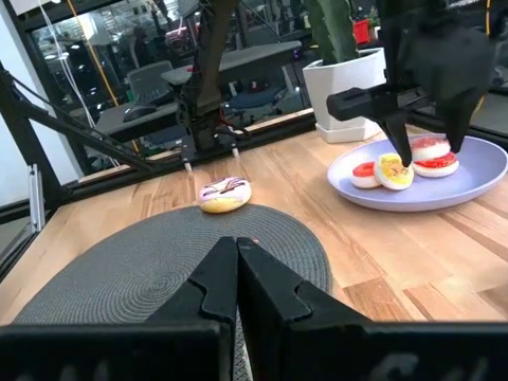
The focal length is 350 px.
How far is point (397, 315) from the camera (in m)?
0.273
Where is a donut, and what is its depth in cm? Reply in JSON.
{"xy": [224, 195], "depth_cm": 49.5}
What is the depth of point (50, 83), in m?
3.401
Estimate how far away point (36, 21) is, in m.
3.205
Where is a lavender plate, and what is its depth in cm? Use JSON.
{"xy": [452, 185], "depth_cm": 40.1}
